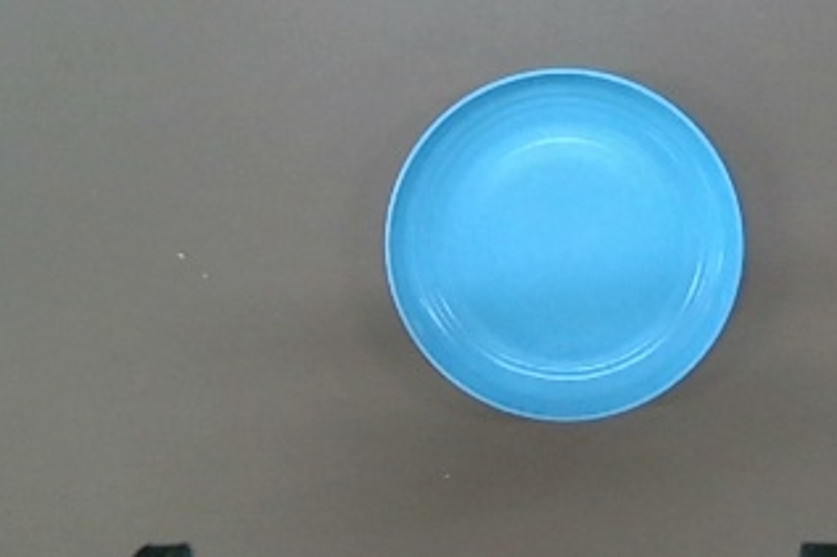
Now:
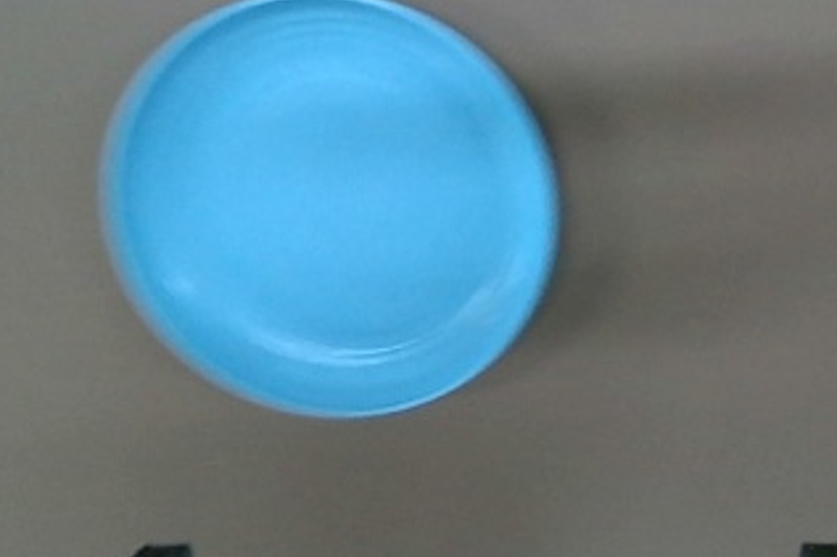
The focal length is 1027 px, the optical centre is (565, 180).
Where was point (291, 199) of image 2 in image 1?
[526, 239]
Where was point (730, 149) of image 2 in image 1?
out of view
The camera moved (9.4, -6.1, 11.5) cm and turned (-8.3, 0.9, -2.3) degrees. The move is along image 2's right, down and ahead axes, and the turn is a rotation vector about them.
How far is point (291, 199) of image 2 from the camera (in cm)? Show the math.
In image 1: (526, 239)
Lens distortion: small
Corrected for the turn = (526, 239) rotated by (8.3, -0.9, 2.3) degrees = (510, 88)
Shift in x = 510 - 291 = 219 px
Pixels from centre = 510 - 565 = -55 px
Depth = (focal length * move right - pixels from centre * move ahead) / shift = (1027 * 9.4 - (-55) * 11.5) / 219 = (9653.8 - (-632.5)) / 219 = 10286.3 / 219 = 47.0 cm
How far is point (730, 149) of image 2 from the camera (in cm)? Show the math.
In image 1: out of view, so can't triangulate
Depth by eye ~ 46.7 cm
